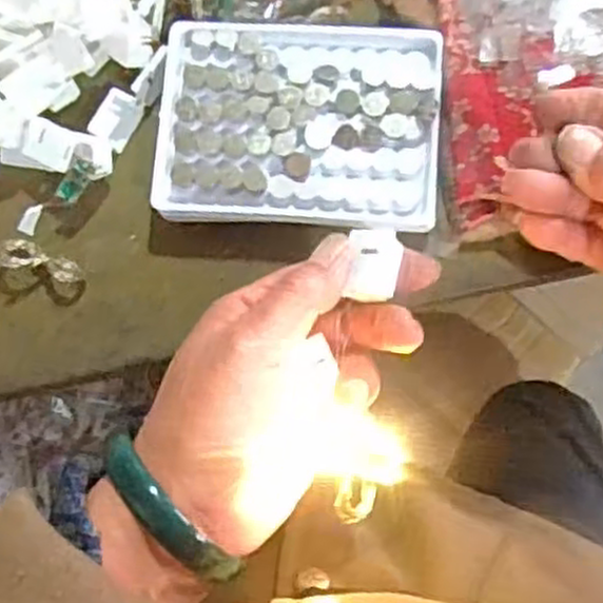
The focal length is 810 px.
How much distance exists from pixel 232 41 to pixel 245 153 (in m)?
0.057

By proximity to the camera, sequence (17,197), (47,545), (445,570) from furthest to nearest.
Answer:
(17,197)
(445,570)
(47,545)

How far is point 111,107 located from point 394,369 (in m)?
0.520

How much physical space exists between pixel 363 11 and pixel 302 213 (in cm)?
11.0

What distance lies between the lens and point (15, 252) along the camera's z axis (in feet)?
1.288

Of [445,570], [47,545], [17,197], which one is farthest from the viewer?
[17,197]

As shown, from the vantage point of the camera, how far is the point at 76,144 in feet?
1.267

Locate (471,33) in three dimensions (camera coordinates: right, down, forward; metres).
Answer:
(0.079, -0.124, 0.382)

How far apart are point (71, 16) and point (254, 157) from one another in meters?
0.106

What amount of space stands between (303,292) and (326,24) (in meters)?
0.167

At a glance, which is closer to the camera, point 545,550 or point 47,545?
point 47,545

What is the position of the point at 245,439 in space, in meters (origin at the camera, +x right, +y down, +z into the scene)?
(-0.019, 0.048, 0.276)

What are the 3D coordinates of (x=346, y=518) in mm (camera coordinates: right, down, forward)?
(20, 95, 346)

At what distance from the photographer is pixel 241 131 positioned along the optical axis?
382 mm

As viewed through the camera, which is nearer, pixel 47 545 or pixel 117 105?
pixel 47 545

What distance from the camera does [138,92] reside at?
0.399 meters

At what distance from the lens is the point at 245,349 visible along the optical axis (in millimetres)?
277

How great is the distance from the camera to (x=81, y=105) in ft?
1.351

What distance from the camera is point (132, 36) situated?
0.389 meters

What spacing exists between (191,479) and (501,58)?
0.799ft

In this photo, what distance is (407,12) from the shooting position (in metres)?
0.398

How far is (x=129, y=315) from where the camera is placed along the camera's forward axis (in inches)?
15.37
